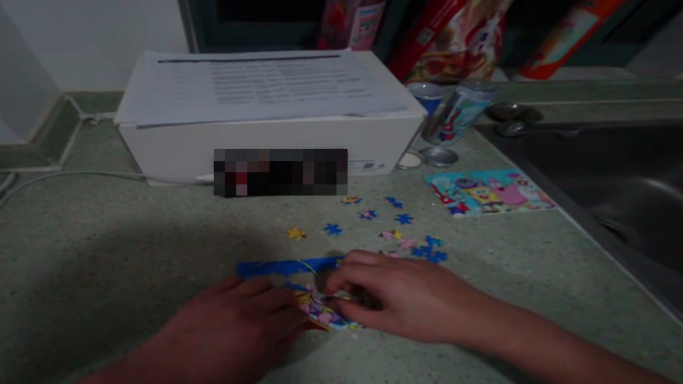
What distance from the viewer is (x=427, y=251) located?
0.385 metres

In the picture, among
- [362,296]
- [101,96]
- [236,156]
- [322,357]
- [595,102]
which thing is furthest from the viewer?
[595,102]

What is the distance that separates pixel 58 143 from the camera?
40.4 centimetres

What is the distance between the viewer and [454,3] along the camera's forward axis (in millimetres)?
542

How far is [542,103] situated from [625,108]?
6.59 inches

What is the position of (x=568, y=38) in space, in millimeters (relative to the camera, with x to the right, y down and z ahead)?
(365, -329, 652)

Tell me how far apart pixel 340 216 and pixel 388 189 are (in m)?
0.097

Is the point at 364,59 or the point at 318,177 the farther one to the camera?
the point at 364,59

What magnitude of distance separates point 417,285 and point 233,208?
0.247 meters

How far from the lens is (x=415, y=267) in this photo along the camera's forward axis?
0.272 m

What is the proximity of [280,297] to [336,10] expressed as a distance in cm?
52.6

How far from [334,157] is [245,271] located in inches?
8.52

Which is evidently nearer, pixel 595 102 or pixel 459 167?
pixel 459 167

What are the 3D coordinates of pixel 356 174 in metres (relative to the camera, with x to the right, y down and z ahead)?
(0.018, -0.032, 0.468)

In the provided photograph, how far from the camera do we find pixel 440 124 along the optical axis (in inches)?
21.84

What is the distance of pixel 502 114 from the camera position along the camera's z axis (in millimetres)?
651

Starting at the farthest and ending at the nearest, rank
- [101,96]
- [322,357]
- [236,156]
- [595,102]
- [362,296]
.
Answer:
[595,102] → [101,96] → [236,156] → [362,296] → [322,357]

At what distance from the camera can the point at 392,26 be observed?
0.660 m

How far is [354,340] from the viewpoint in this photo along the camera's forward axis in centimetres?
28.2

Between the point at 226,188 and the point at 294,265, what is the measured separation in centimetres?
15.3

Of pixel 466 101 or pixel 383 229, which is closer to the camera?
pixel 383 229

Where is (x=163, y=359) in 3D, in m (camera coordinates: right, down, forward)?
(-0.118, 0.148, 0.176)

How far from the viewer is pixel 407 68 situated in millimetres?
630
